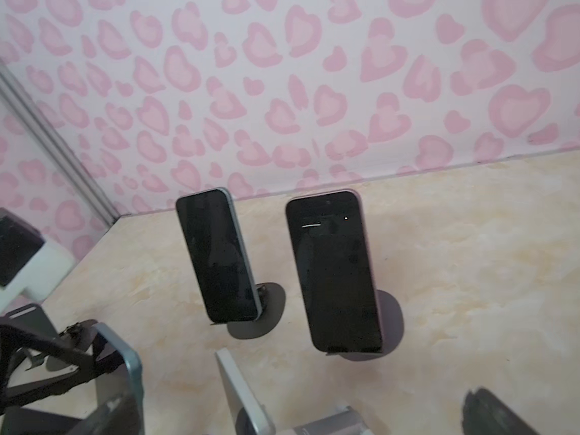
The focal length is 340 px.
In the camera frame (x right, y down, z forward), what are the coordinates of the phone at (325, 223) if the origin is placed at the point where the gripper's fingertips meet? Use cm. [2.6, -4.4, 20.8]
